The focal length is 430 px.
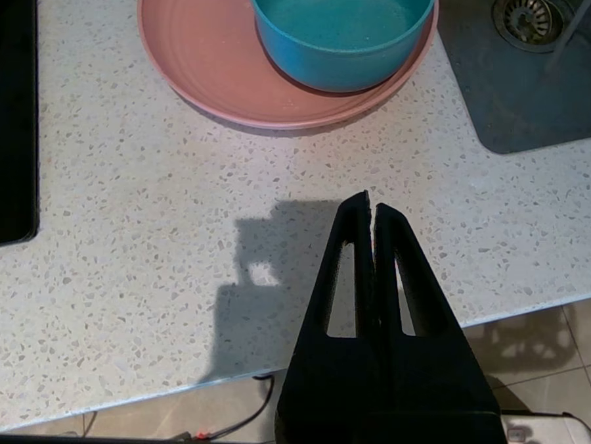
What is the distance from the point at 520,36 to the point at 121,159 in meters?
0.294

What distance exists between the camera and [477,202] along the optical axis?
0.263 metres

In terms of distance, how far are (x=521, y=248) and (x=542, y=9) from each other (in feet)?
0.623

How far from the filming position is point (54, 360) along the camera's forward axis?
0.833 ft

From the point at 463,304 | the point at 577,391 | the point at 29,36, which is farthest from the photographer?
the point at 577,391

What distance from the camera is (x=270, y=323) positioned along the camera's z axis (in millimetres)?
252

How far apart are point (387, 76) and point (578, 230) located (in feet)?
0.511

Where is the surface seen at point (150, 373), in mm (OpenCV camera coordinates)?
(-82, 87, 248)

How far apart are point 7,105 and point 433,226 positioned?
0.295 meters

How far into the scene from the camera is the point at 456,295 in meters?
0.247

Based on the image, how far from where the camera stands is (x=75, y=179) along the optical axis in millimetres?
288

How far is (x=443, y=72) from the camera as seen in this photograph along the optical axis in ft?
0.961

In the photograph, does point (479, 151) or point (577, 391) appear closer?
point (479, 151)

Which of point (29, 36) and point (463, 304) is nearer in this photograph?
point (463, 304)

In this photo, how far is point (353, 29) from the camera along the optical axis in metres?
0.297

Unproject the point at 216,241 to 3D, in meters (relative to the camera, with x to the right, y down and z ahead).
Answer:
(-0.048, 0.012, 0.270)

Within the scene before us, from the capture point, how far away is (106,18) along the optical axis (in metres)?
0.326

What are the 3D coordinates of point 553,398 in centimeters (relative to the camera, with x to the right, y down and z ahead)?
(60.7, 41.6, 94.1)

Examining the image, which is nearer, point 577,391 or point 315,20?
point 315,20

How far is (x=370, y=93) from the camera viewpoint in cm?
28.2

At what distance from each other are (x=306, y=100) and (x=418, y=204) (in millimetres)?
102

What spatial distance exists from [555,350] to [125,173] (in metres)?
1.058

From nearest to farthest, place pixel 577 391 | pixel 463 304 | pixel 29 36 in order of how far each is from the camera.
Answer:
pixel 463 304
pixel 29 36
pixel 577 391
